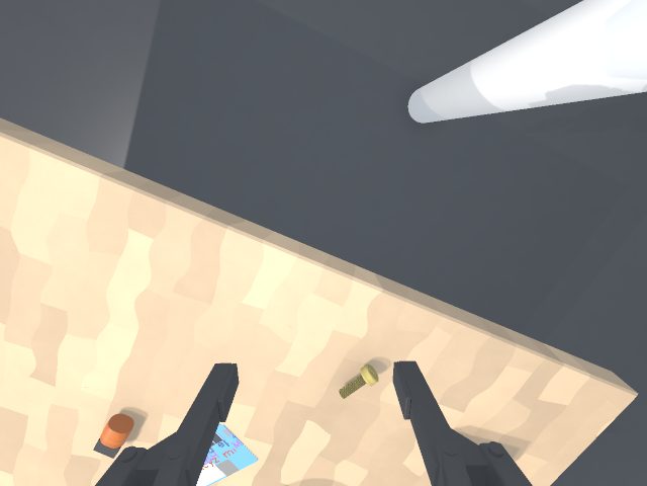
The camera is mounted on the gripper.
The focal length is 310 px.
depth of the card at <224, 458> = 29.2 centimetres
d(the card at <224, 458>, the plug at <114, 434>) = 9.6 centimetres
estimated depth of the plug at <114, 434> = 26.3 centimetres
the bolt at <359, 381> camera distance = 24.9 centimetres
